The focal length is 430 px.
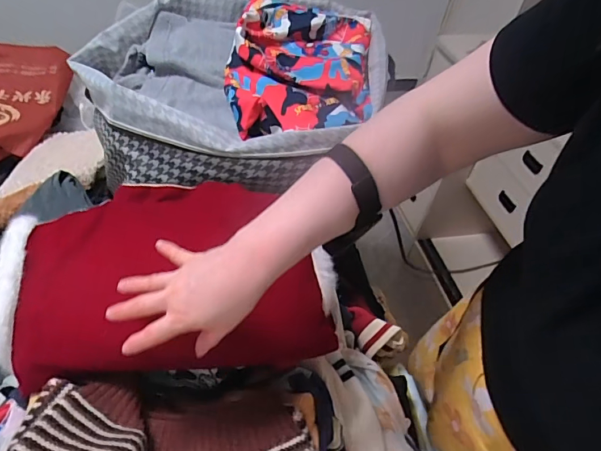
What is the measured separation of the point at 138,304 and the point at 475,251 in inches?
65.84

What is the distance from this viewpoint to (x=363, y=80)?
77.0cm

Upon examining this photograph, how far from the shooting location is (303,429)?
505 mm

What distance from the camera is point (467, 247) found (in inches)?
72.58

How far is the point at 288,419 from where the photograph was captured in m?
0.506

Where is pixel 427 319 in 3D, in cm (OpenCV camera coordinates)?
(52.9, 39.6, 186.2)

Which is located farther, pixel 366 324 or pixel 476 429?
pixel 366 324

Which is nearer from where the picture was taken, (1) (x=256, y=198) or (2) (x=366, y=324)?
(1) (x=256, y=198)

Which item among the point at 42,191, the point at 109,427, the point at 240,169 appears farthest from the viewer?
the point at 42,191

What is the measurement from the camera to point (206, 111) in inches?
29.78

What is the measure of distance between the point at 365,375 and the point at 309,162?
33.7 cm

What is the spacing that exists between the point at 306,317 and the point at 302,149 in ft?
0.796

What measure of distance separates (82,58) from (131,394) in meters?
0.582

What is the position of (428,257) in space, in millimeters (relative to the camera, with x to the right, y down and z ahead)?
(484, 120, 1682)

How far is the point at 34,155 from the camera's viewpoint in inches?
41.85

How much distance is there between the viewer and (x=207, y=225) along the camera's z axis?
52.5cm

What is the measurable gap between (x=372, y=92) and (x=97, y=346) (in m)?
0.560

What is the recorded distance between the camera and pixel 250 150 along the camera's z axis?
2.047 feet

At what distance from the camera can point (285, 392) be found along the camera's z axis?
1.860 feet

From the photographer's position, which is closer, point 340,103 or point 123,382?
point 123,382

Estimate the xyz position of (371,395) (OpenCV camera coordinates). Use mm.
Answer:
(104, 253, 652)

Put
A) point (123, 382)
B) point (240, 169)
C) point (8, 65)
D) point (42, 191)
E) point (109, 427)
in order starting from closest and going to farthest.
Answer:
point (109, 427) < point (123, 382) < point (240, 169) < point (42, 191) < point (8, 65)

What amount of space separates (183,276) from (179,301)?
2.6 centimetres
